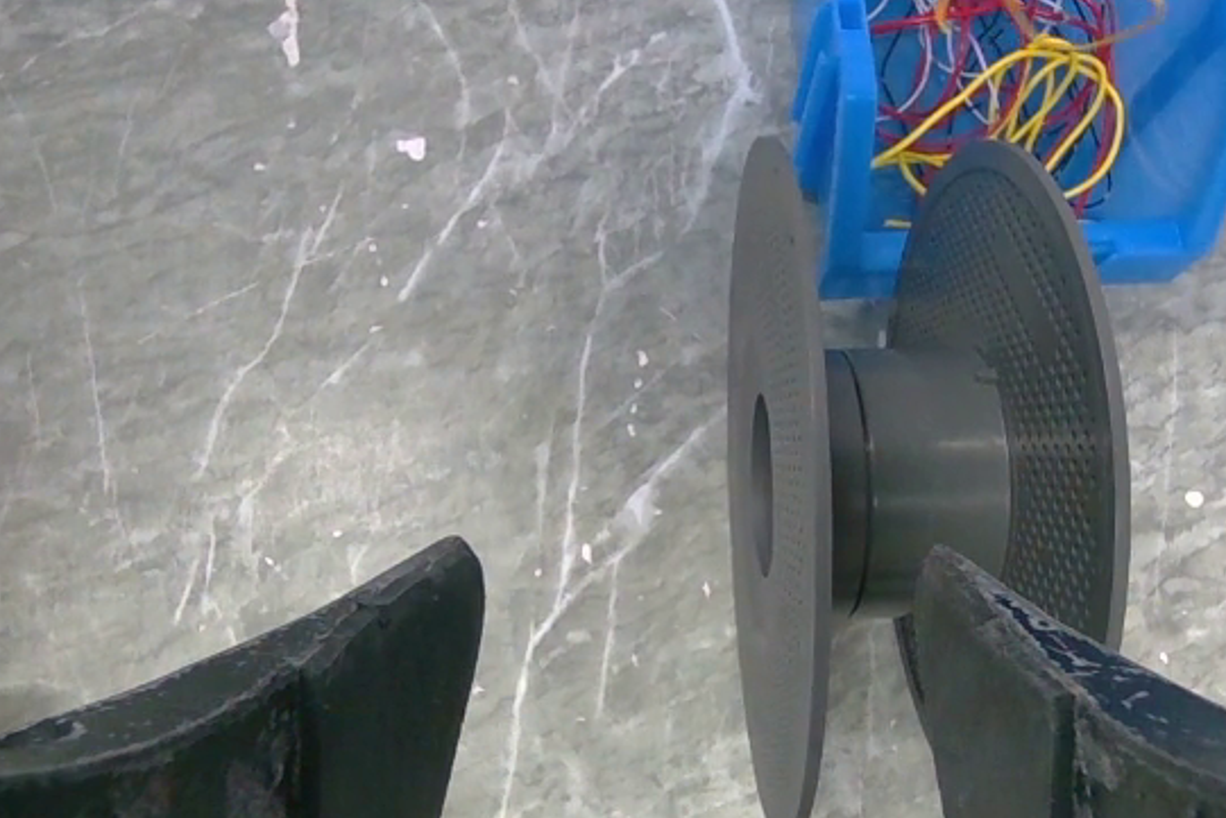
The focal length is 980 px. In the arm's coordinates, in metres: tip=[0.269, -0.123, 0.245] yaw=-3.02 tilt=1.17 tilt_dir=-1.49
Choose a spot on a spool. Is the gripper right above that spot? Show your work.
Spool: at (916, 442)
Where the gripper would land: (655, 662)
Error right in the image: about 0.066 m
Error up in the image: about 0.051 m
Image right, in the arm's axes = (cos(yaw), sin(yaw)) = (cos(-3.02), sin(-3.02)) = (-0.993, -0.121)
Image up, in the arm's axes = (-sin(yaw), cos(yaw)) = (0.121, -0.993)
Move = error right * image right + error up * image up = 0.066 * (-0.993, -0.121) + 0.051 * (0.121, -0.993) = (-0.059, -0.059) m
Target = tip + move = (0.269, -0.123) + (-0.059, -0.059) = (0.210, -0.182) m
Length of the move = sqrt((-0.059)^2 + (-0.059)^2) = 0.083 m
Lined up (within 0.02 m)? 0.083 >= 0.02, so no
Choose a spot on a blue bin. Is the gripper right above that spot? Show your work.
Blue bin: at (1195, 62)
Where the gripper would land: (655, 662)
Error right in the image: about 0.188 m
Error up in the image: about 0.215 m
Image right, in the arm's axes = (cos(yaw), sin(yaw)) = (cos(-3.02), sin(-3.02)) = (-0.993, -0.121)
Image up, in the arm's axes = (-sin(yaw), cos(yaw)) = (0.121, -0.993)
Move = error right * image right + error up * image up = 0.188 * (-0.993, -0.121) + 0.215 * (0.121, -0.993) = (-0.161, -0.236) m
Target = tip + move = (0.269, -0.123) + (-0.161, -0.236) = (0.108, -0.359) m
Length of the move = sqrt((-0.161)^2 + (-0.236)^2) = 0.286 m
Lined up (within 0.02 m)? 0.286 >= 0.02, so no
